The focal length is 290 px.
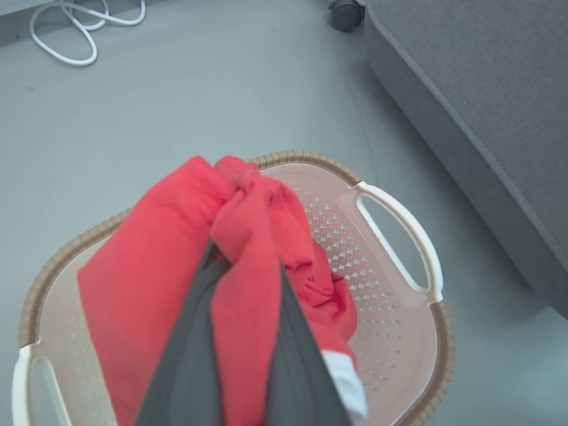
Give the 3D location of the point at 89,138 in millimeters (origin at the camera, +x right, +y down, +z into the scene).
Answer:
(-278, -108, 380)

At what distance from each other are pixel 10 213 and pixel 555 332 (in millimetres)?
759

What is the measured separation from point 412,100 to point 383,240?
256 millimetres

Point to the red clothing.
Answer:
[148,273]

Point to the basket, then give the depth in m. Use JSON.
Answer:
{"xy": [390, 337], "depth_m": 0.281}

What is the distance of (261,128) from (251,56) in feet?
0.493

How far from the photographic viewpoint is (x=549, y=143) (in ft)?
0.974

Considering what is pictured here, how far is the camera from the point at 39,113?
0.372m

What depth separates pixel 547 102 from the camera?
284 millimetres

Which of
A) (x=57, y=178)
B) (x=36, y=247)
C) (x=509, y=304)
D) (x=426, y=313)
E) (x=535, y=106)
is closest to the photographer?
(x=426, y=313)

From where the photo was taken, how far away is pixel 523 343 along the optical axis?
421 mm

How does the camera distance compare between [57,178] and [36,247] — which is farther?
[57,178]

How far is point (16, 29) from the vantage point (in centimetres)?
40.5

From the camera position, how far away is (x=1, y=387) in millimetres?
270

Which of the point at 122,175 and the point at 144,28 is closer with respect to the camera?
the point at 122,175

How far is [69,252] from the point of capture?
191mm

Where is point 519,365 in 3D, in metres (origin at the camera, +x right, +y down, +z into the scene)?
(0.310, 0.202, 0.409)

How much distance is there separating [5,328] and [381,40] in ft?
1.980

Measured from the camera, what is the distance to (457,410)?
1.217ft
